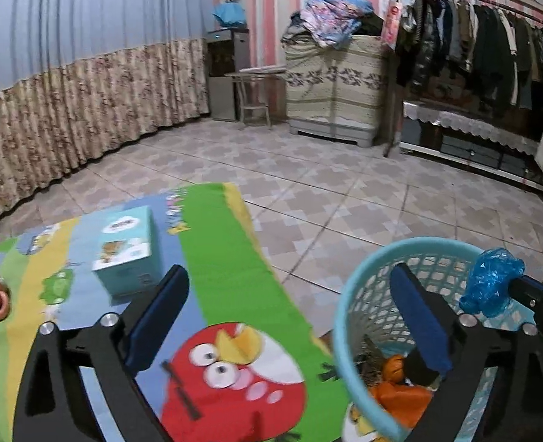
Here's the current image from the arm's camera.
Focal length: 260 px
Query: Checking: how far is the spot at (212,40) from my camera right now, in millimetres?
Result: 2177 millimetres
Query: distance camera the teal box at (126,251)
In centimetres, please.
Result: 24.3 centimetres
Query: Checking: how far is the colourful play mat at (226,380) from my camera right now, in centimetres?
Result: 18.1 centimetres
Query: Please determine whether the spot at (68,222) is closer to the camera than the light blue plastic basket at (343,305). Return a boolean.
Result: false
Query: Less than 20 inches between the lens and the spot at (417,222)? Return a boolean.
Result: false
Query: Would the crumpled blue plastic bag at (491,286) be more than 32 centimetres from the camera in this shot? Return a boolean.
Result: false
